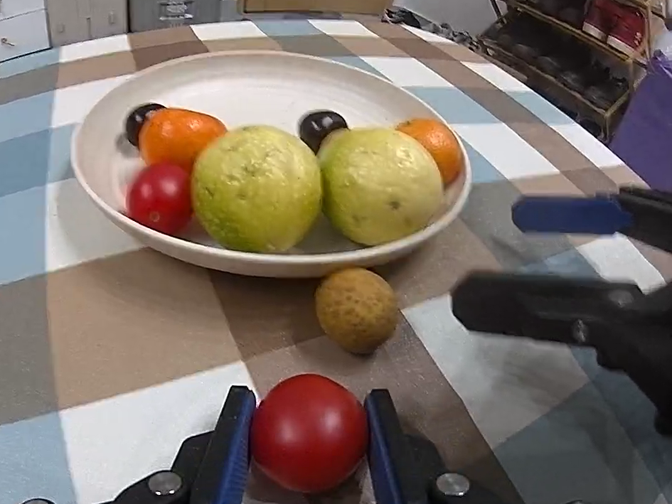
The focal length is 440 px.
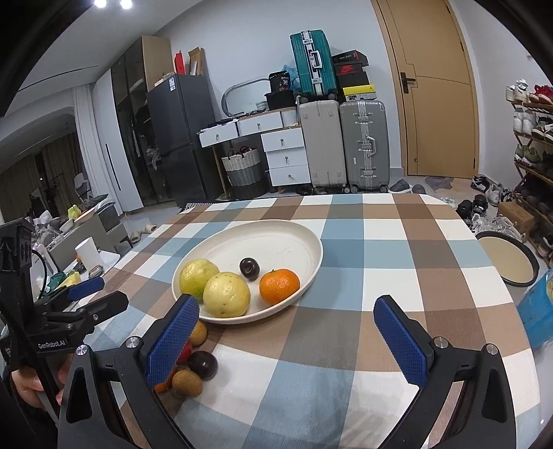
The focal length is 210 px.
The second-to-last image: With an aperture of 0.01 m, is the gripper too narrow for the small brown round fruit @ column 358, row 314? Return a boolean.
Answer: True
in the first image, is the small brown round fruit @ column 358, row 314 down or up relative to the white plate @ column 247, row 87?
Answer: Down
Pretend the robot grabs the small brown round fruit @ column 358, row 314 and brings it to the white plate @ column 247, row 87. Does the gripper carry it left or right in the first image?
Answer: Left
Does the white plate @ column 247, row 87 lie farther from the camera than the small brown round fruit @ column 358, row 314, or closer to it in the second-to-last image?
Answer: Farther
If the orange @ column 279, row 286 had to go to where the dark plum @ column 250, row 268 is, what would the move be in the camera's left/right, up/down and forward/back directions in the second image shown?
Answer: 0.037 m to the left / 0.008 m up / 0.057 m forward
